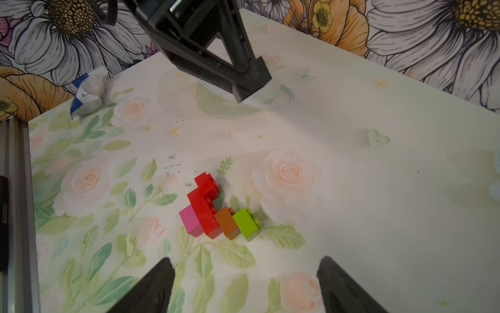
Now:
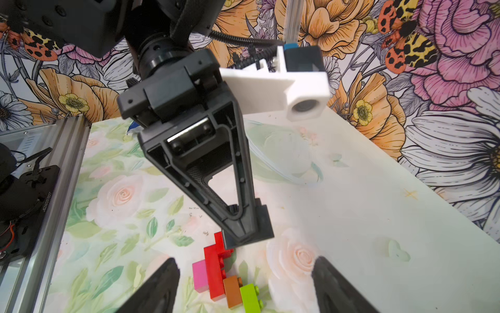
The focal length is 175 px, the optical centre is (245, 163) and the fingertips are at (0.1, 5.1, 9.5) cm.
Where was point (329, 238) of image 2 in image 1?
[312, 148]
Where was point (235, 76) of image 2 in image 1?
out of view
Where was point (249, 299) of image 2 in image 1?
[244, 222]
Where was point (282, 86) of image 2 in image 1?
out of view
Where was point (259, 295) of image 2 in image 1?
[254, 217]
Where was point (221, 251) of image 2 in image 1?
[206, 191]
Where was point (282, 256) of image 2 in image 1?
[269, 178]
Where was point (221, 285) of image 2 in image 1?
[214, 220]
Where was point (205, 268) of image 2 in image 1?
[194, 211]
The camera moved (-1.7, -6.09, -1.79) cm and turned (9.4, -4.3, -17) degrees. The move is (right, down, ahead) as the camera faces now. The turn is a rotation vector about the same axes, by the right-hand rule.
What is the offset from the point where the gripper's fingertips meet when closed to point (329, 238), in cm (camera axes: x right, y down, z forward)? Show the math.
In image 1: (312, 148)
Lens distortion: small, but non-square pixels can throw off triangulation
Depth by eye: about 30.6 cm
Right of the camera: about 14.7 cm
Down from the camera: about 12.3 cm
Offset = (right, down, depth) - fingertips = (14.7, 12.3, 30.6) - (0.1, 5.1, 9.5) = (14.6, 7.2, 21.1) cm
Would closing now pinch that exact spot? no
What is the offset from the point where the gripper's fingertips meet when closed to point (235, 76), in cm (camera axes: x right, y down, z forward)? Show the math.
In image 1: out of view, so can't triangulate
Depth by eye: about 13.1 cm
Right of the camera: about -0.8 cm
Down from the camera: about -6.1 cm
Offset = (right, down, depth) - fingertips = (-0.8, -6.1, 13.1) - (0.1, 5.1, 9.5) = (-0.9, -11.2, 3.6) cm
Would closing now pinch that exact spot? no
